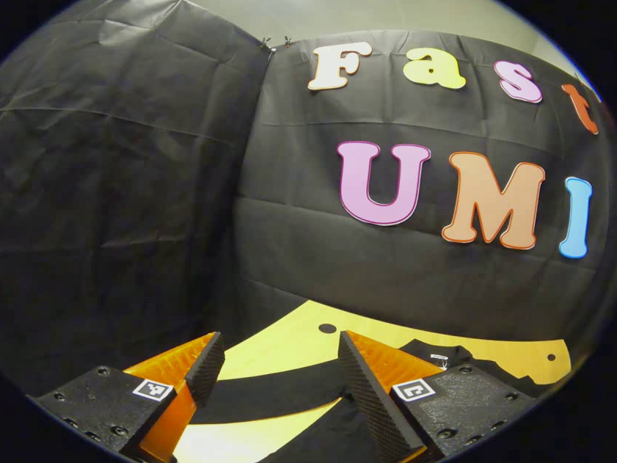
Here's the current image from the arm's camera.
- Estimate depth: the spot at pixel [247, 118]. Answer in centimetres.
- approx. 90.8 centimetres
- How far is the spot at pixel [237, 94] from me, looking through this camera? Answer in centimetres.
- approx. 81.3 centimetres
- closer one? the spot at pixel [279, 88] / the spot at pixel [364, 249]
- the spot at pixel [364, 249]
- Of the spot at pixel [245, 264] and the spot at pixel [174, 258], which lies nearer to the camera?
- the spot at pixel [174, 258]
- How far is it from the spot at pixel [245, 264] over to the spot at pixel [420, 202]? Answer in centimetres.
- approx. 72.2 centimetres
